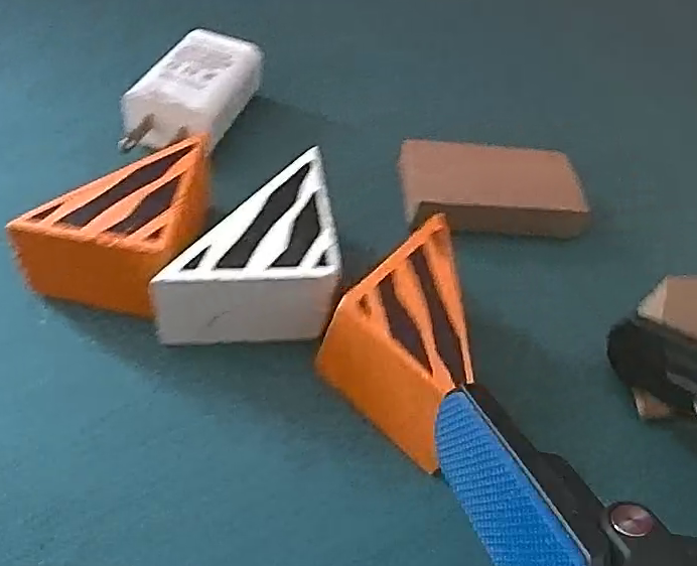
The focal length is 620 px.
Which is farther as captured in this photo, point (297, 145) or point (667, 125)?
point (667, 125)

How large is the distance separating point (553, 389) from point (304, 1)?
0.196 metres

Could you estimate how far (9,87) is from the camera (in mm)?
199

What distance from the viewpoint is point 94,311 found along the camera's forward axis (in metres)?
0.154

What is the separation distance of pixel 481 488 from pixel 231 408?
0.068m

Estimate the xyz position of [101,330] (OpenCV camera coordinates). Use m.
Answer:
(-0.063, 0.013, 0.151)

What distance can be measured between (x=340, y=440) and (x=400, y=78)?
146 millimetres

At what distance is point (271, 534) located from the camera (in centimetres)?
13.1

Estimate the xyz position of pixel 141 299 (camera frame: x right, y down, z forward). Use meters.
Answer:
(-0.051, 0.005, 0.148)

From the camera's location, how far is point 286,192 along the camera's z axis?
0.489 ft

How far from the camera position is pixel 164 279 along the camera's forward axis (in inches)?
5.10

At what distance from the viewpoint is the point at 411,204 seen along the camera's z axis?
18.4cm

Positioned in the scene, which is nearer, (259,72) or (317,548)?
(317,548)

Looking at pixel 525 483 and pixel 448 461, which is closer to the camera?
pixel 525 483

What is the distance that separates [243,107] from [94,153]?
5.2 centimetres

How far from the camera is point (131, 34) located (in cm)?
22.7

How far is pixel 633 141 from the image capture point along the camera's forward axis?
236 millimetres

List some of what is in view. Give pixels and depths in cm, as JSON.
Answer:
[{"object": "white charger", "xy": [193, 91], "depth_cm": 17.8}, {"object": "white striped wedge", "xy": [248, 265], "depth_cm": 13.5}, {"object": "striped orange wedge", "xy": [401, 358], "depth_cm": 12.9}, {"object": "brown wooden brick", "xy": [491, 191], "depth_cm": 18.4}]
